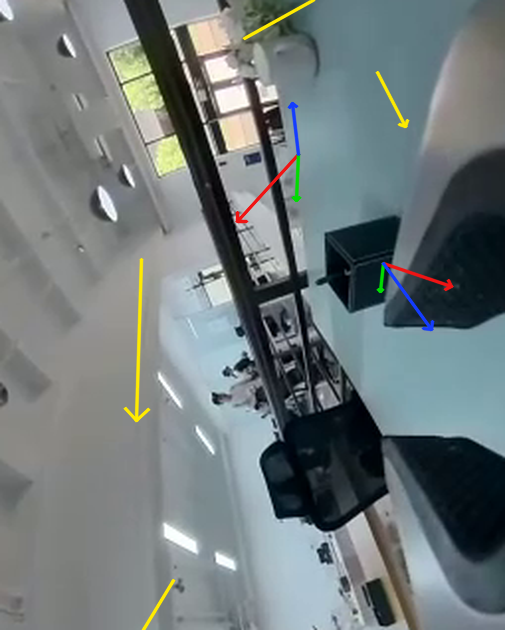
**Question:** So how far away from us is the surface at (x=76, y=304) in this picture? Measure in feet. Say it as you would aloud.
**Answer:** fifteen feet

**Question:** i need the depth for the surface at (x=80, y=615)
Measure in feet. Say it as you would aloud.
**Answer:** four feet

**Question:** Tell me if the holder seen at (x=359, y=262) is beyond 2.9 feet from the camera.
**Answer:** no

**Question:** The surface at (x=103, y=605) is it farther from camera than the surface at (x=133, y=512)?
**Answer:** no

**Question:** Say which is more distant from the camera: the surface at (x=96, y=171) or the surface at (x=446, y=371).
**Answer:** the surface at (x=96, y=171)

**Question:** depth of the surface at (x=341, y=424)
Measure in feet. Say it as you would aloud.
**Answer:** four feet

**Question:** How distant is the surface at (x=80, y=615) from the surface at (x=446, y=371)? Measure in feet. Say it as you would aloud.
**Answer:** nine feet

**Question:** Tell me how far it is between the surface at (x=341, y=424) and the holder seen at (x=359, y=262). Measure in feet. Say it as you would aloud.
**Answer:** three feet

